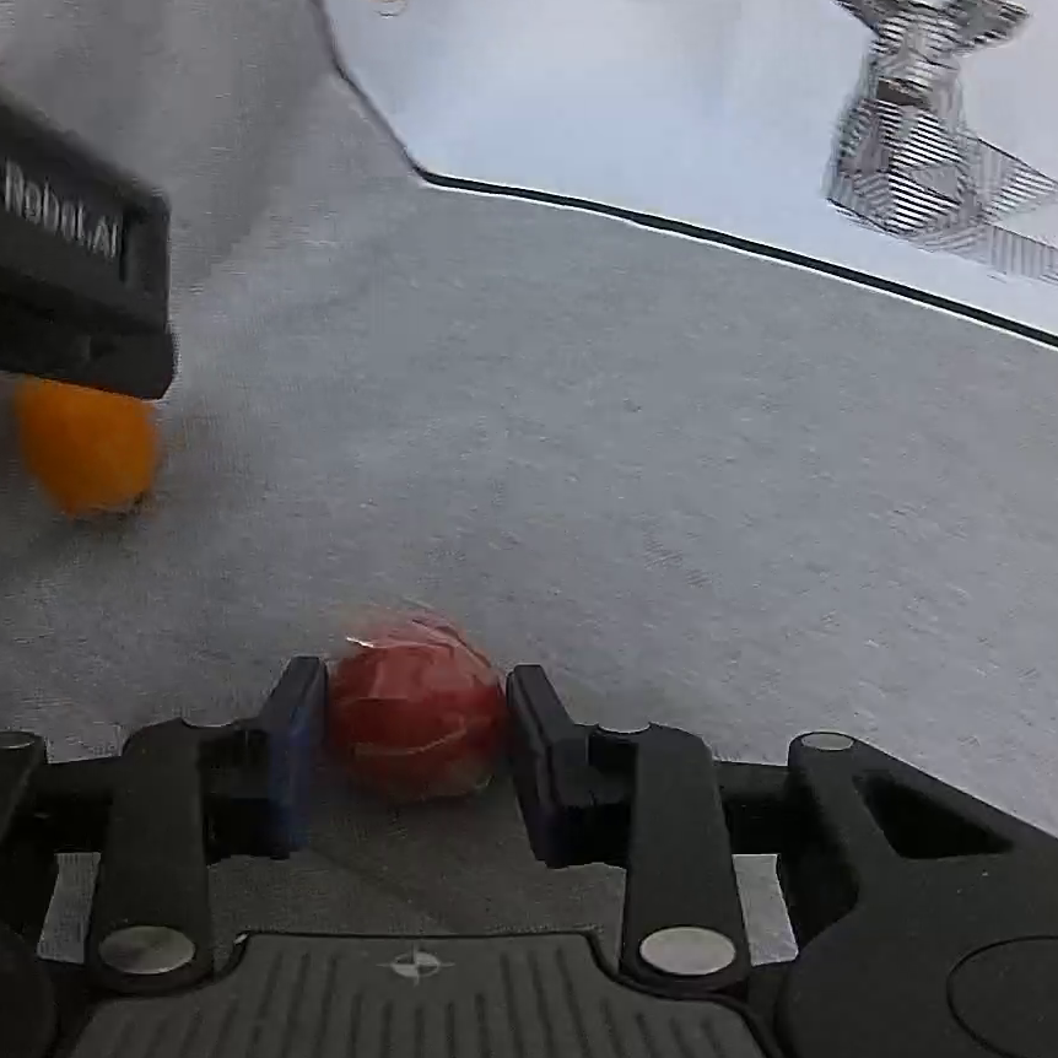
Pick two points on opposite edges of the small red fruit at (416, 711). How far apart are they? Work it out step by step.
True size ≈ 2.9 cm
Edge pixels: (416, 615), (416, 800)
Size in the image = 800 − 615 = 185 px
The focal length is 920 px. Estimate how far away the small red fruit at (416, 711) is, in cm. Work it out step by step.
Distance from the camera = focal length × true size ÷ size in the image = 920 × 2.9 ÷ 185 = 14.4 cm
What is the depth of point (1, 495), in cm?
22.7
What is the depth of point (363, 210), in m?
0.290
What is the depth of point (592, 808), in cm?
9.3
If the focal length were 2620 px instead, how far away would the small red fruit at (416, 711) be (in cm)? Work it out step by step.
Distance from the camera = focal length × true size ÷ size in the image = 2620 × 2.9 ÷ 185 = 41.1 cm
